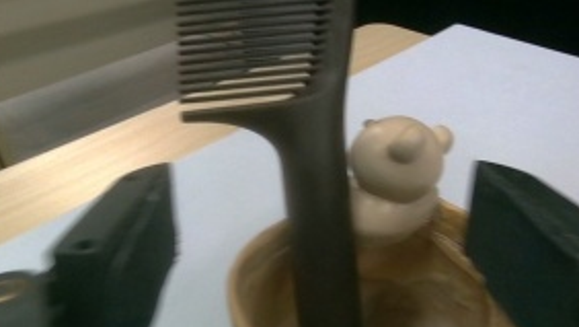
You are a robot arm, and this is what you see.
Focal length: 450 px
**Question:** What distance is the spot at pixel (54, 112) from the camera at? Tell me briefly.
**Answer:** Looks like 160.3 centimeters.

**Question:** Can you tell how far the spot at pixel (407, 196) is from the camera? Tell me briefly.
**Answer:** Maybe 12.5 centimeters.

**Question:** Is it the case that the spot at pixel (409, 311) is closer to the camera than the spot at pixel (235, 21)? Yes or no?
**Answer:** No.

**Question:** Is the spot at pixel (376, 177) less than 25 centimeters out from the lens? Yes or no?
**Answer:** Yes.

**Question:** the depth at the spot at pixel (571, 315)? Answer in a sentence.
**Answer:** It's roughly 6.7 centimeters from the lens.

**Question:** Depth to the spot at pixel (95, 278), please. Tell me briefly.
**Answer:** Close to 6.4 centimeters.

